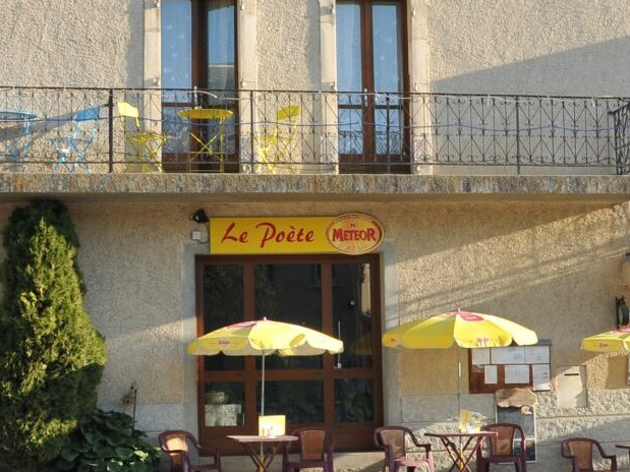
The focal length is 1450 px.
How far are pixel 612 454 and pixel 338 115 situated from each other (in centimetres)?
522

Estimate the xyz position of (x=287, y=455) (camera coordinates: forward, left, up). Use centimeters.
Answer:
(1626, 29, -244)

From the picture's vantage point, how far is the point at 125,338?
16.7 meters

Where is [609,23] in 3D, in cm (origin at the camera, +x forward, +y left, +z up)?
(1795, -371, 268)

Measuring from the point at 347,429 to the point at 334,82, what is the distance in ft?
13.6

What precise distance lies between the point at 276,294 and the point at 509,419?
314cm

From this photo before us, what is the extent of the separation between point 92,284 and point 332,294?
279 centimetres

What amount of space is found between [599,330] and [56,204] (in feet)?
21.7

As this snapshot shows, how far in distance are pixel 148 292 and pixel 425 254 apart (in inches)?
129

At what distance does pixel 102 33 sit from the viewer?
55.7 feet

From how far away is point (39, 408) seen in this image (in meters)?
15.5

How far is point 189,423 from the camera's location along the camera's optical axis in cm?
1669

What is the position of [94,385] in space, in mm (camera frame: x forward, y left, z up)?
(15930, 2366, -1605)

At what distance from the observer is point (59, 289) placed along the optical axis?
1583 centimetres

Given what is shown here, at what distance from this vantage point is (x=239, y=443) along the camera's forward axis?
16.2 m

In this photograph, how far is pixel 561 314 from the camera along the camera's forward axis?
57.2 ft

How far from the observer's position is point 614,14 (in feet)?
59.0

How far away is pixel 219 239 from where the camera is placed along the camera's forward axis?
16.8 m
